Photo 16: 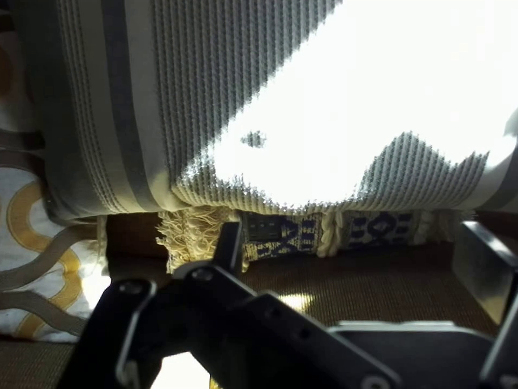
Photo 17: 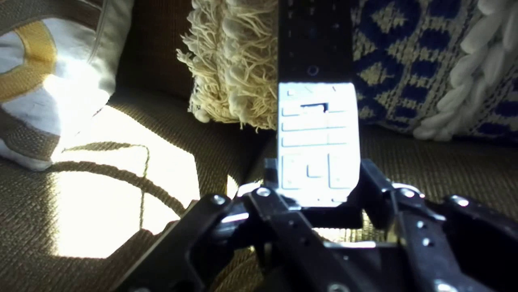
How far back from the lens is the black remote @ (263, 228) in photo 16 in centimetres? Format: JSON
{"result_cm": 52.0}
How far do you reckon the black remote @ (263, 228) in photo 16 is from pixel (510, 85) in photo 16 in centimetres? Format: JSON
{"result_cm": 31.3}
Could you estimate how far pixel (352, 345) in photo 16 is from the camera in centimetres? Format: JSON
{"result_cm": 8.1}
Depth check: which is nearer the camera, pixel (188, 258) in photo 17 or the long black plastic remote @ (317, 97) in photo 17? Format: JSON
{"result": "pixel (188, 258) in photo 17"}
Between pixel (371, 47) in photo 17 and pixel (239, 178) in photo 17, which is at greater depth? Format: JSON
{"result": "pixel (239, 178) in photo 17"}
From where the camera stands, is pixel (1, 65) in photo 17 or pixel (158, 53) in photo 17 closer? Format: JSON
{"result": "pixel (1, 65) in photo 17"}
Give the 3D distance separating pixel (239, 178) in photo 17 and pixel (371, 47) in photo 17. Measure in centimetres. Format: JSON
{"result_cm": 17.0}
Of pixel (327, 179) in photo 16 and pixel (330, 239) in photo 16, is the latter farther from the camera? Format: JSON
{"result": true}
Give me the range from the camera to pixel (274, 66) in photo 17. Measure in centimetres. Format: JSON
{"result_cm": 24.4}
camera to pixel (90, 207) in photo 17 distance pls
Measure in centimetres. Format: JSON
{"result_cm": 20.5}
